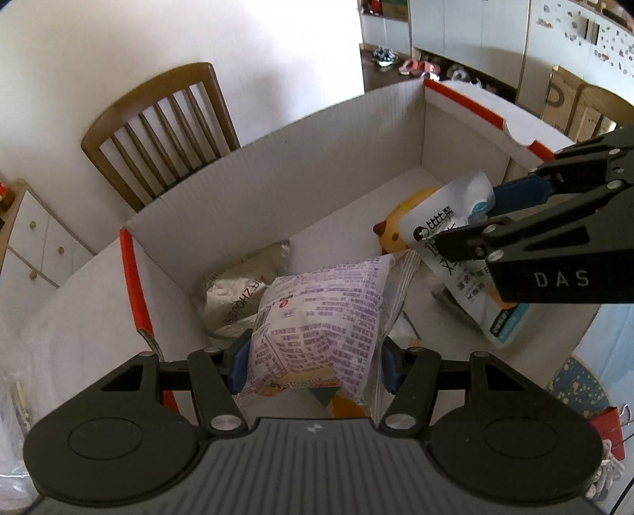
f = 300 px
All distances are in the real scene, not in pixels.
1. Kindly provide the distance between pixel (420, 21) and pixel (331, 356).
256.3 centimetres
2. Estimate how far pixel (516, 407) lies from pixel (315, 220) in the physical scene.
24.1 centimetres
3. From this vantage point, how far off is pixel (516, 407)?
5.5 centimetres
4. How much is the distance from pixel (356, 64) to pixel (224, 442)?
129.1 centimetres
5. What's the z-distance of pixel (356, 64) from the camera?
100.5 centimetres
